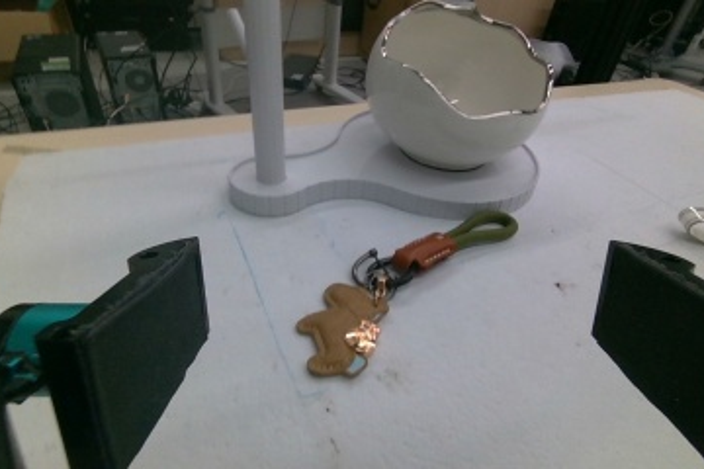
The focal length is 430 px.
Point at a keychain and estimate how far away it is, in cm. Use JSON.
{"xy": [341, 327], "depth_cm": 21.3}
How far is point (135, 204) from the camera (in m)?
0.281
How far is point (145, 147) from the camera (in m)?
0.339
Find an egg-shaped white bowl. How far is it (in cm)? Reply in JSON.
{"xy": [460, 79], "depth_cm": 36.2}
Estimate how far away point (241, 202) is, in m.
0.282
